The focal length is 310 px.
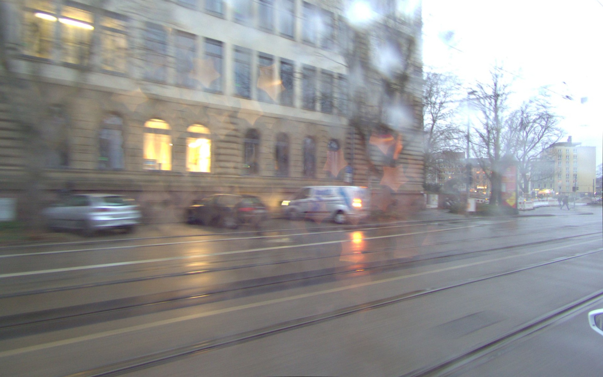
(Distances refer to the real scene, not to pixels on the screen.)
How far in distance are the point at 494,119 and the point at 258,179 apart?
1876 cm

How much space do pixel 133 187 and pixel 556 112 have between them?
1129 inches

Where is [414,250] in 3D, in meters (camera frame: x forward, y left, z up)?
(7.85, -2.80, -1.46)

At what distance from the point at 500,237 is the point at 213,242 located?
30.2 ft

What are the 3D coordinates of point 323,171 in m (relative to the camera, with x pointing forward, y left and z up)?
(22.95, -1.45, 1.37)

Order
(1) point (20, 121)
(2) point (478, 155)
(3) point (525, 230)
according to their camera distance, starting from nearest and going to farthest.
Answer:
1. (1) point (20, 121)
2. (3) point (525, 230)
3. (2) point (478, 155)

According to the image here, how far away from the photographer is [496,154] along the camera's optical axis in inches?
966

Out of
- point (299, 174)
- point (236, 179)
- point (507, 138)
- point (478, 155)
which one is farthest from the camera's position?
point (478, 155)

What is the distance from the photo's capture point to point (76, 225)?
10.7 metres

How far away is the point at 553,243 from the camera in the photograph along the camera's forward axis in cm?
924

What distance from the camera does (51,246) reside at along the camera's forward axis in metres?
8.32

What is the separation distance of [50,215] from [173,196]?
6.35 metres

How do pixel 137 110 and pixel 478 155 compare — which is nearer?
pixel 137 110

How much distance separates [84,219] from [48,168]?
6.34 meters

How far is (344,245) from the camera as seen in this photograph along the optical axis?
51.3 ft

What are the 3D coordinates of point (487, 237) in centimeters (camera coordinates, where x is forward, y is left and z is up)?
(1040, -616, -153)

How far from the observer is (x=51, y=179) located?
47.5ft

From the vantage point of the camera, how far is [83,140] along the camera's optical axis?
1521 cm

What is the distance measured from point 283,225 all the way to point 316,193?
348 cm

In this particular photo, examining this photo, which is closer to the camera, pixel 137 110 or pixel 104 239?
pixel 104 239

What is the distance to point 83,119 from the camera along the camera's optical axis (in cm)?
1520

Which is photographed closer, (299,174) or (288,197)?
(288,197)

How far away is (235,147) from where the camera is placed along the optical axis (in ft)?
63.3
